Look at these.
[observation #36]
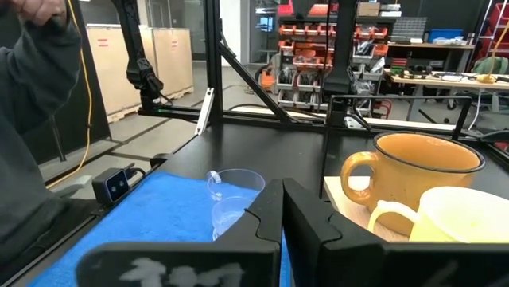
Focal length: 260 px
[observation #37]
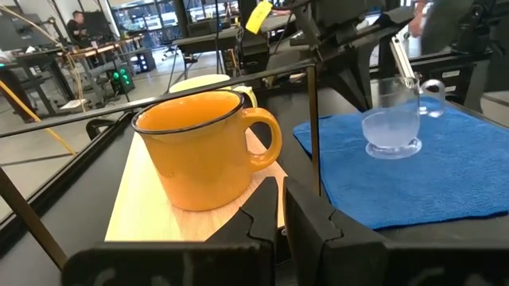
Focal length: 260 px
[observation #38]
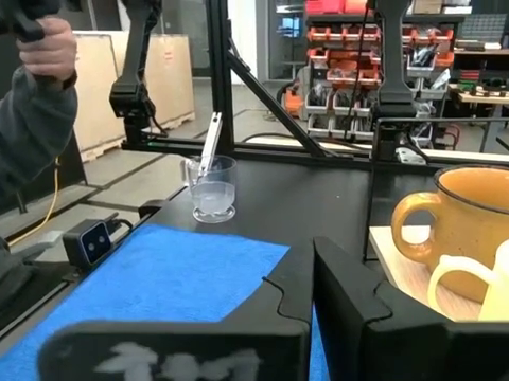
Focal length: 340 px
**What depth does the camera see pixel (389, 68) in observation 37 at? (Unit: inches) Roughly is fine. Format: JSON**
{"estimate_in": 26}

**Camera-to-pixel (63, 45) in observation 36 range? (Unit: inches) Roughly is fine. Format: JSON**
{"estimate_in": 18}

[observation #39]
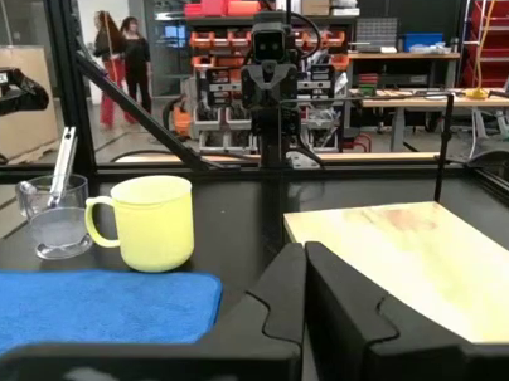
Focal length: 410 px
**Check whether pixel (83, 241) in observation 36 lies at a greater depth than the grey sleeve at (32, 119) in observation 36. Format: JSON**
{"estimate": false}

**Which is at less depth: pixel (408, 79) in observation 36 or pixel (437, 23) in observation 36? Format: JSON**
{"estimate": "pixel (408, 79) in observation 36"}

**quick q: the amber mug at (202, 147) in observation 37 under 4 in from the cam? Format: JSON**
{"estimate": false}

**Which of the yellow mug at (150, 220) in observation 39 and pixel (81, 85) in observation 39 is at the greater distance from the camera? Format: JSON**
{"estimate": "pixel (81, 85) in observation 39"}

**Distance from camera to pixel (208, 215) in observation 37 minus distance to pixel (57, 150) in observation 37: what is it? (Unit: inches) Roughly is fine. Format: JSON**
{"estimate_in": -94}

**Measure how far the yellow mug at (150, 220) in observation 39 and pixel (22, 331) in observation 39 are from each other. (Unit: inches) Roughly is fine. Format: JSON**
{"estimate_in": 6}

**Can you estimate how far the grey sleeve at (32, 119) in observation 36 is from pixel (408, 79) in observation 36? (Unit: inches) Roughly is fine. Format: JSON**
{"estimate_in": 87}

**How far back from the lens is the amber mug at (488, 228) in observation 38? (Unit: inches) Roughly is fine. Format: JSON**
{"estimate_in": 10}

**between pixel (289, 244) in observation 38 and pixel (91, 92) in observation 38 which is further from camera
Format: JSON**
{"estimate": "pixel (91, 92) in observation 38"}

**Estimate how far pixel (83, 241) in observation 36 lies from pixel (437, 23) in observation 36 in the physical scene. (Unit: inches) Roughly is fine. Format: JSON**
{"estimate_in": 173}

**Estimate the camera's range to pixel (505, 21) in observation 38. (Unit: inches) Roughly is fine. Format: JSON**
{"estimate_in": 125}

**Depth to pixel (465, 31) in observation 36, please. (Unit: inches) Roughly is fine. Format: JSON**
{"estimate_in": 131}

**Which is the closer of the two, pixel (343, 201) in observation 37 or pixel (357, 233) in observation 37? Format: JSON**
{"estimate": "pixel (357, 233) in observation 37"}

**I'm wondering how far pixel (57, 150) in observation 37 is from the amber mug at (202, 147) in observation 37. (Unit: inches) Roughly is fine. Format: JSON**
{"estimate_in": 124}

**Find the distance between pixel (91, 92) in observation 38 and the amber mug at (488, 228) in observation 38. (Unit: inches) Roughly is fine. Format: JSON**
{"estimate_in": 121}

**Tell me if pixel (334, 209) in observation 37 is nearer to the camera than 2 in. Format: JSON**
{"estimate": false}

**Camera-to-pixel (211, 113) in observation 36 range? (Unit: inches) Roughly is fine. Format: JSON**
{"estimate_in": 30}

